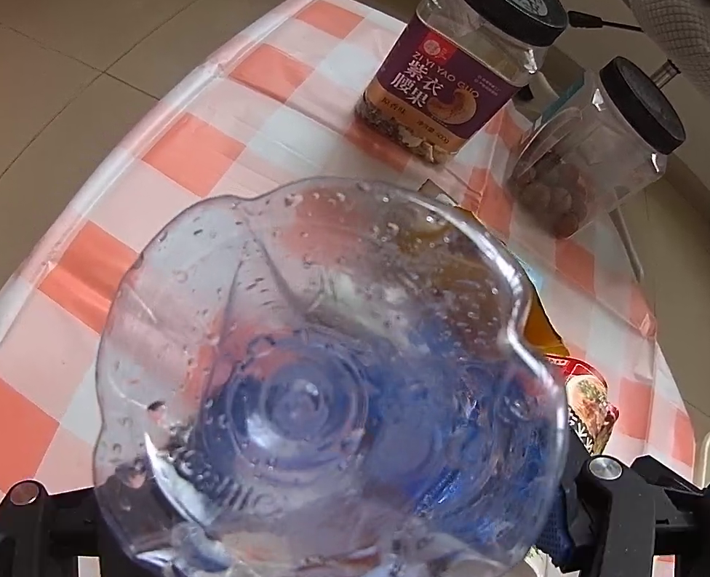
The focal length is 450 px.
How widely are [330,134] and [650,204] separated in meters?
1.108

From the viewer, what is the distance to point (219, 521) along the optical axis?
65 millimetres

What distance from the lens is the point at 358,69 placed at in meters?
0.382

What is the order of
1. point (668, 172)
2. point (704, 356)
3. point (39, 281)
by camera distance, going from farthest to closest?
point (668, 172) → point (704, 356) → point (39, 281)

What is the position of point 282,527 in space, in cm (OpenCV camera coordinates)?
(-1.2, 4.0, 6.6)

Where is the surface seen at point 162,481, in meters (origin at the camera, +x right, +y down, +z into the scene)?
(-0.033, 0.033, 0.067)

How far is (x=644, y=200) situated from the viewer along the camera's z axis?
1.036 m

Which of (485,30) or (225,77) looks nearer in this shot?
(485,30)

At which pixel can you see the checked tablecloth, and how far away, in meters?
[212, 151], 0.298 meters

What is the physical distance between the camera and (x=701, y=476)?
1.199 feet

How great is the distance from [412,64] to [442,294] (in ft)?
0.859

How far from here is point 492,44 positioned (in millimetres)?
256

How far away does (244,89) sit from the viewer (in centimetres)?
33.0

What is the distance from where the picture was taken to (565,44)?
994 mm

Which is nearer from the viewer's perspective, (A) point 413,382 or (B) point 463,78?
(A) point 413,382

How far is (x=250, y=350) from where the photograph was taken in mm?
82

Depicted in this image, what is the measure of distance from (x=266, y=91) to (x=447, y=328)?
317 mm

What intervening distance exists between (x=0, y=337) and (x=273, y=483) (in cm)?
23.1
